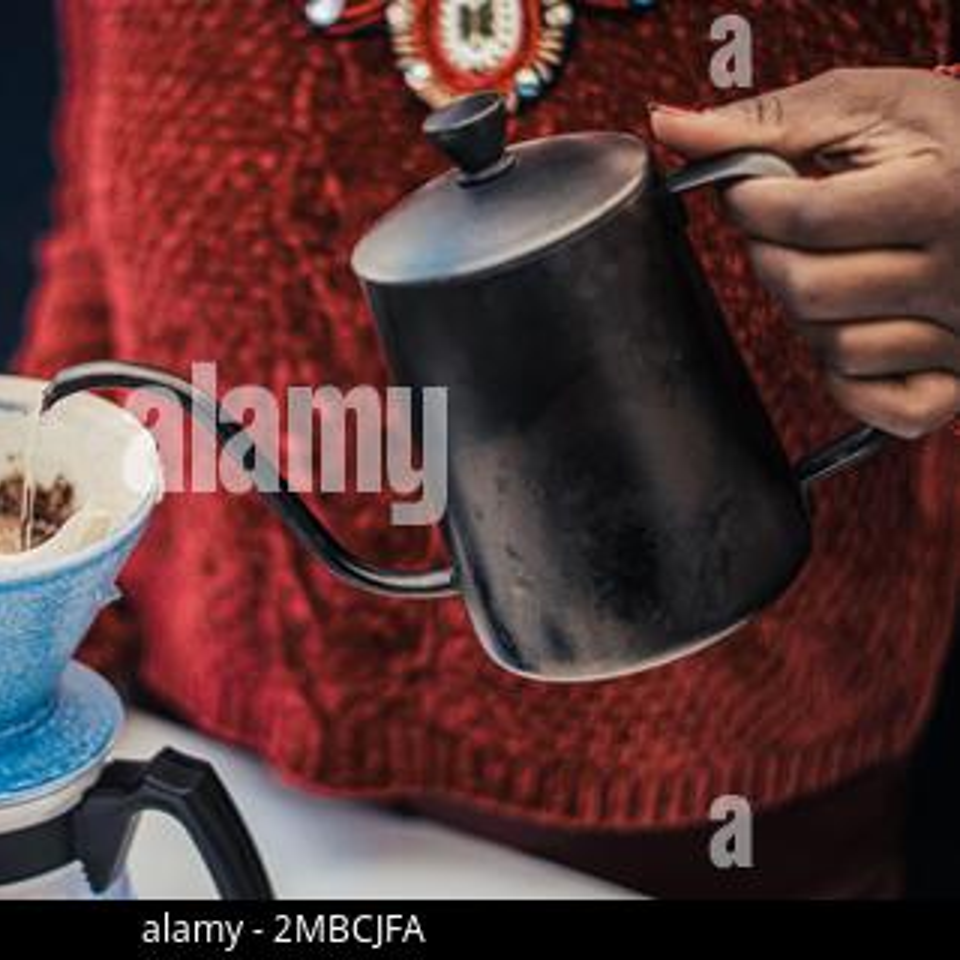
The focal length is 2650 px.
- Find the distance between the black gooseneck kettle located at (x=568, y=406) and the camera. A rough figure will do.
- That's 71 cm.
